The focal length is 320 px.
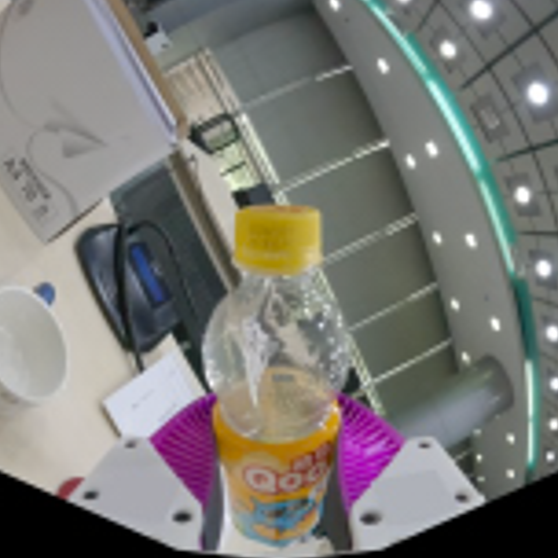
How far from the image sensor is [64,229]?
337 millimetres

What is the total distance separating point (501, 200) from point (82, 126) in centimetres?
343.9

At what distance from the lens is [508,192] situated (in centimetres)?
241.0

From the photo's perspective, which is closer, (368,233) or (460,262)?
(460,262)

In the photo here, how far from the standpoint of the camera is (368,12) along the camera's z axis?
9.023 feet

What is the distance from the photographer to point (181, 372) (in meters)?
0.519

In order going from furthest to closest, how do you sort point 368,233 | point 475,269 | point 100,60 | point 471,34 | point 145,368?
point 368,233, point 475,269, point 471,34, point 145,368, point 100,60

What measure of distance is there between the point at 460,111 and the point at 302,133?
2.727 metres

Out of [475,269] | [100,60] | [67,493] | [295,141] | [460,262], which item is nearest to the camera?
[67,493]

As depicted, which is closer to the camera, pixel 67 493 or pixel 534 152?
pixel 67 493

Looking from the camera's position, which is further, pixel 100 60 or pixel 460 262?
pixel 460 262

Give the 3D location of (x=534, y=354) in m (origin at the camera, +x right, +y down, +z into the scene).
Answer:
(3.125, 0.950, 2.892)

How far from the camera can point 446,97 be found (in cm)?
258.1

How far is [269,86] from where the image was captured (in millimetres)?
4432

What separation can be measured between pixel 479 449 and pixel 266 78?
29.884ft

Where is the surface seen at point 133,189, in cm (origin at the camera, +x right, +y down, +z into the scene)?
(-86.9, -53.5, 173.2)

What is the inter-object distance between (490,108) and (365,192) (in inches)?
120.53

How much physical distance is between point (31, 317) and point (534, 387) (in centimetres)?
480.0

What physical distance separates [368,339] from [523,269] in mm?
3490

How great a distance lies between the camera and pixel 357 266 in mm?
5406

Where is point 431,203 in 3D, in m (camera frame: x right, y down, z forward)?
(2.283, -1.117, 4.335)

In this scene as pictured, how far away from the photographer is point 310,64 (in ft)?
14.186

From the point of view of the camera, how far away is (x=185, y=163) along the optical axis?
4.851ft
